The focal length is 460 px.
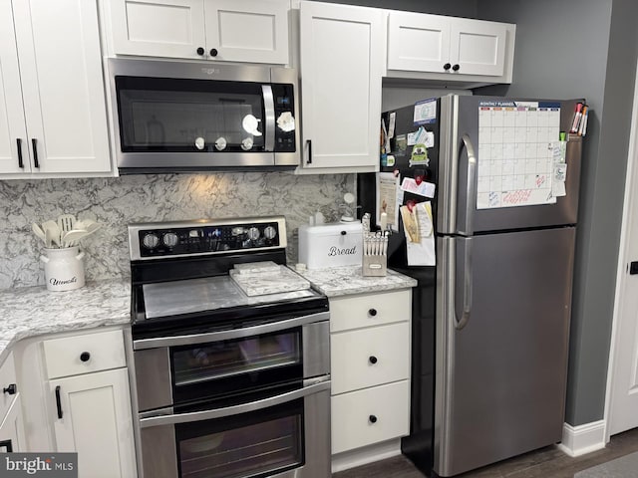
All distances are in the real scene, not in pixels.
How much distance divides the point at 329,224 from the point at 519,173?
96 centimetres

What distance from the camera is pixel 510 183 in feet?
6.51

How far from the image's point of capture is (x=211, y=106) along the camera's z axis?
1948mm

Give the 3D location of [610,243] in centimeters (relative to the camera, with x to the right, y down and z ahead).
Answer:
(141, 2, 223)

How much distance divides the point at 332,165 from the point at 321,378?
0.99m

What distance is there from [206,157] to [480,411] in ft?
5.53

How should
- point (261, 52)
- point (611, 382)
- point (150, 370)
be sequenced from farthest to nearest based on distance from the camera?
1. point (611, 382)
2. point (261, 52)
3. point (150, 370)

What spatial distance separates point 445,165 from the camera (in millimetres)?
1923

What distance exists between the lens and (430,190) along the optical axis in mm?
2008

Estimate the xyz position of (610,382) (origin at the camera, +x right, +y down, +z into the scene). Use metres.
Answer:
(1.50, 0.74, 2.39)

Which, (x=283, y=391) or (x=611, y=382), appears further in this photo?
(x=611, y=382)

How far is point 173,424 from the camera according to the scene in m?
1.76

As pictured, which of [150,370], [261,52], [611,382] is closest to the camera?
[150,370]

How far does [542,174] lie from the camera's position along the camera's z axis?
203cm

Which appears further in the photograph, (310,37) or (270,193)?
(270,193)

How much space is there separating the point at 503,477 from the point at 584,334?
79 cm

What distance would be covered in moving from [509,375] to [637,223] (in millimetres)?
1002

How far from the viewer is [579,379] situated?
230 cm

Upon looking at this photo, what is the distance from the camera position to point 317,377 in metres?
1.99

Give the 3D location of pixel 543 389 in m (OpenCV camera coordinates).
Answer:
(1.09, 0.73, 2.25)

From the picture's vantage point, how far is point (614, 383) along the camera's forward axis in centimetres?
242

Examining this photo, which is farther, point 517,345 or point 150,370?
point 517,345

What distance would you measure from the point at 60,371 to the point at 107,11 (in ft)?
4.57
